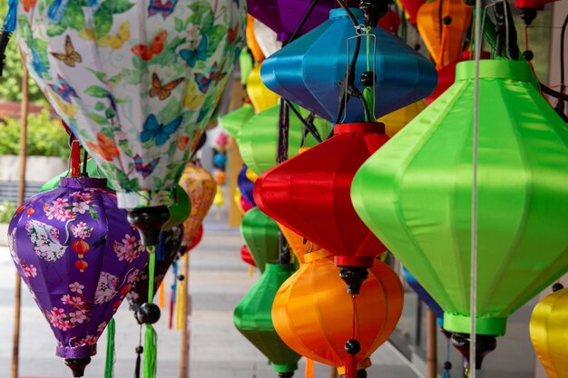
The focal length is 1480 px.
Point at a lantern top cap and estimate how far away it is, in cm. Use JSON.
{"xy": [494, 70], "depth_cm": 225.0}
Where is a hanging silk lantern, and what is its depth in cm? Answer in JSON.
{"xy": [70, 270], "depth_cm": 291.9}
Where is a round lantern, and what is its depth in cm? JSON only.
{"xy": [328, 67], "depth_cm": 276.9}
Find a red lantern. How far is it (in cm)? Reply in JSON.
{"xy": [327, 197], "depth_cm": 261.6}
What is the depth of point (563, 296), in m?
2.50
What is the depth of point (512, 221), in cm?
211.2
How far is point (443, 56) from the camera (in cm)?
370.8
